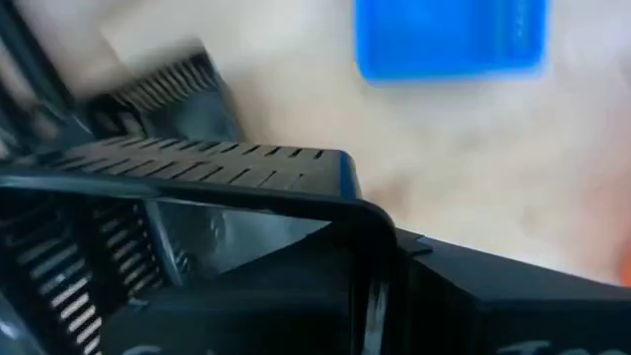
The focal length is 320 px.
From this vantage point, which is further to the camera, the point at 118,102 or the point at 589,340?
the point at 118,102

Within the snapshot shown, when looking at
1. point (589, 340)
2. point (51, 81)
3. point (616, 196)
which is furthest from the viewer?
point (51, 81)

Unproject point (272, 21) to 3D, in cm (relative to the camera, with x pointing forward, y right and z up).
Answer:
(27.4, -3.6, 13.2)

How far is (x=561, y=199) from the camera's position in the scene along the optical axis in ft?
0.86

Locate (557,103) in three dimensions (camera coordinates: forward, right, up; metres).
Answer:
(0.251, 0.192, 0.059)

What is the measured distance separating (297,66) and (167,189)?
220mm

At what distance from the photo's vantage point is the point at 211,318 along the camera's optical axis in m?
0.04

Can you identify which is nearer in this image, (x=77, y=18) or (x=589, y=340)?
(x=589, y=340)

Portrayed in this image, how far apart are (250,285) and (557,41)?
1.002ft

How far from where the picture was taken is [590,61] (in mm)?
244

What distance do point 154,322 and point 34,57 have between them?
0.38 meters

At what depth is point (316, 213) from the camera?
7.7 centimetres

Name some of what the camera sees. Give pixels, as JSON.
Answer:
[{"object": "black basket", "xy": [197, 168]}]

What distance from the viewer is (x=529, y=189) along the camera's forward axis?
263 mm

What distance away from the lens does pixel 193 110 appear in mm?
293

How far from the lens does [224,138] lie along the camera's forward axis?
0.29 m

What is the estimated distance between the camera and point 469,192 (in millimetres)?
271

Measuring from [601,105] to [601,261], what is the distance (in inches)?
5.06
